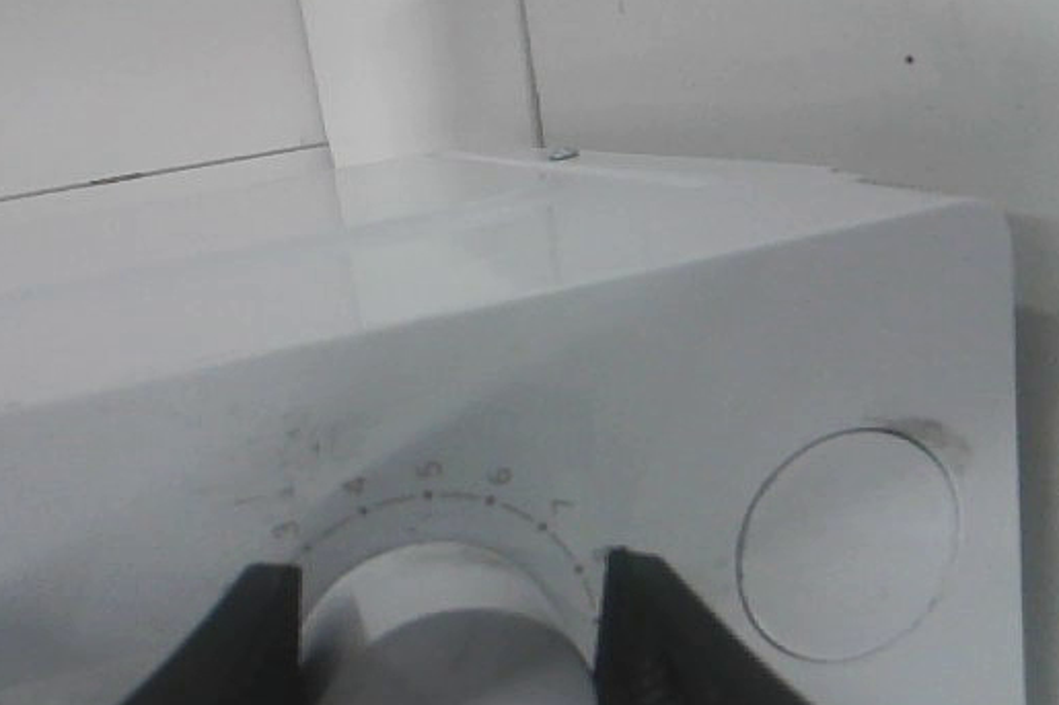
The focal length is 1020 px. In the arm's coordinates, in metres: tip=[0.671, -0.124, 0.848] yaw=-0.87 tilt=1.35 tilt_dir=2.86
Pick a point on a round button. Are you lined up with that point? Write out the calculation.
Round button: pixel (848, 533)
Where the gripper would land if lowered straight down: (449, 642)
Offset right in the image ≈ -0.007 m, after correcting for the viewing angle (in raw pixels, the point is right of the landing spot)
Offset up in the image ≈ -0.016 m, after correcting for the viewing angle (in raw pixels, the point is above the landing spot)
Image right, in the arm's axes = (cos(yaw), sin(yaw)) = (cos(-0.87), sin(-0.87)) = (0.645, -0.764)
Image up, in the arm's axes = (-sin(yaw), cos(yaw)) = (0.764, 0.645)
Move = offset right × image right + offset up × image up = -0.007 × (0.645, -0.764) + (-0.016) × (0.764, 0.645) = (-0.017, -0.005) m
New position = tip + move = (0.671, -0.124) + (-0.017, -0.005) = (0.654, -0.129) m
Length of the move = √((-0.017)² + (-0.005)²) = 0.018 m
Lined up (within 0.02 m)? 0.018 < 0.02, so yes
